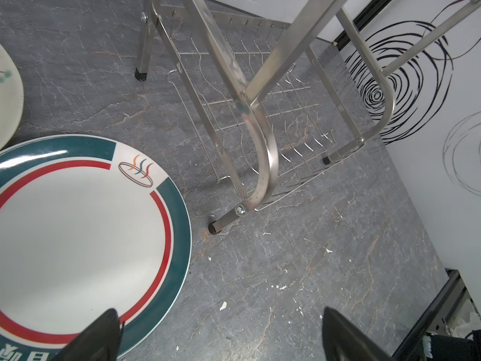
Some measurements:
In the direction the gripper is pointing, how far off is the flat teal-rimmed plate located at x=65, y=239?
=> About 4.4 inches, forward only.
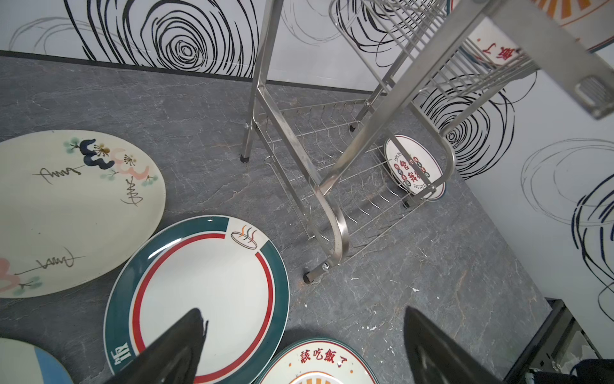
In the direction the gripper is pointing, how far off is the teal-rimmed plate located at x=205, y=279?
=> About 5.9 inches, forward only.
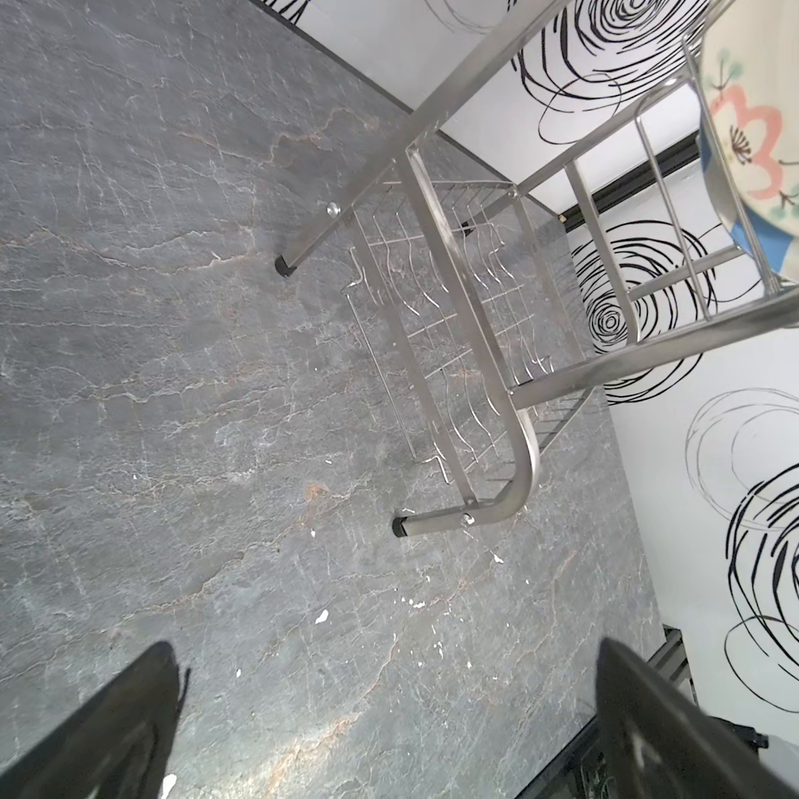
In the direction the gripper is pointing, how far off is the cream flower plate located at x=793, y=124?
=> About 8.2 inches, forward only.
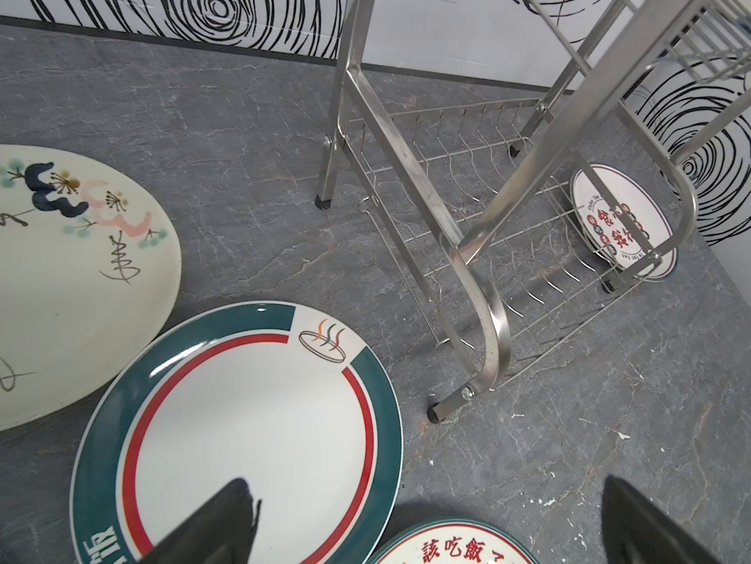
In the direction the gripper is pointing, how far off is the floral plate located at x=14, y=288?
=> About 6.6 inches, forward only.
